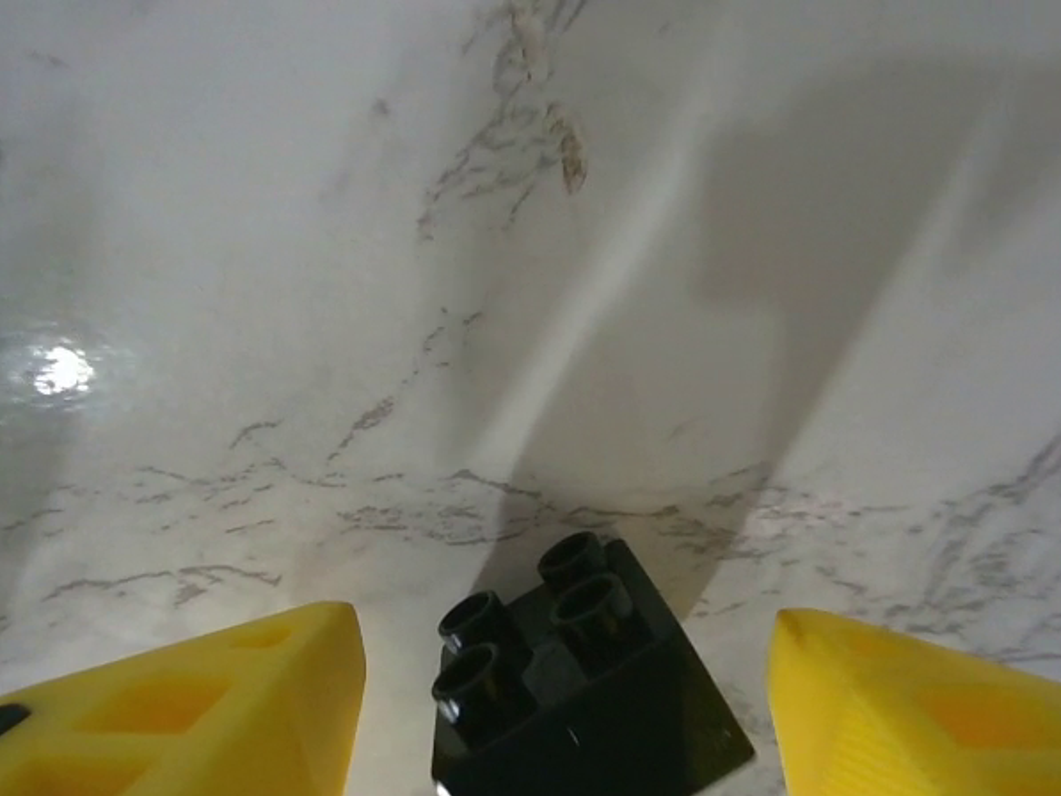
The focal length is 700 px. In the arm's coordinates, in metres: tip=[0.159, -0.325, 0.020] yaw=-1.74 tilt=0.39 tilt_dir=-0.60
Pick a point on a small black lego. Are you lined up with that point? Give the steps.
Small black lego: at (583, 720)
Going straight down, the gripper lands at: (566, 640)
Gap right in the image ≈ -0.002 m
Gap up in the image ≈ 0.001 m
Image right, in the arm's axes = (cos(yaw), sin(yaw)) = (cos(-1.74), sin(-1.74)) = (-0.168, -0.986)
Image up, in the arm's axes = (-sin(yaw), cos(yaw)) = (0.986, -0.168)
Move = gap right × image right + gap up × image up = -0.002 × (-0.168, -0.986) + 0.001 × (0.986, -0.168) = (0.001, 0.002) m
Goal = tip + move = (0.159, -0.325) + (0.001, 0.002) = (0.160, -0.323) m
Length of the move = √(0.001² + 0.002²) = 0.002 m
Lined up (within 0.02 m)? 0.002 < 0.02, so yes
